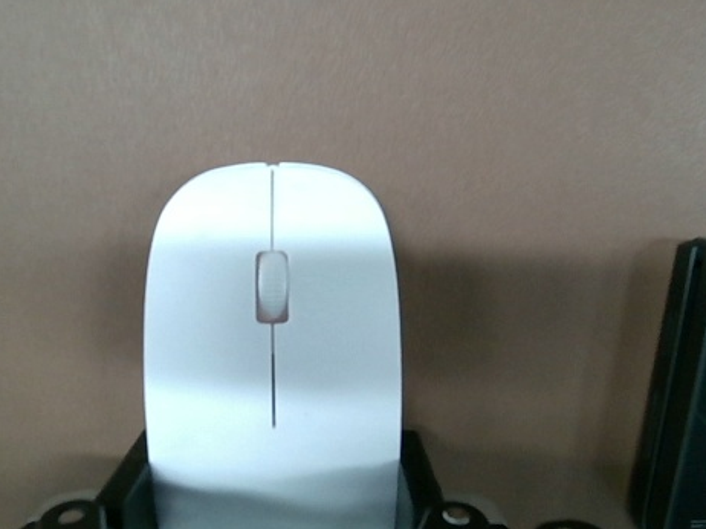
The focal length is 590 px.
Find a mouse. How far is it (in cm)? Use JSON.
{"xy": [275, 398], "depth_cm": 13.4}
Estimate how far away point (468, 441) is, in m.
0.160
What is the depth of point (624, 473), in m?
0.161
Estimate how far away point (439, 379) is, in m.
0.157
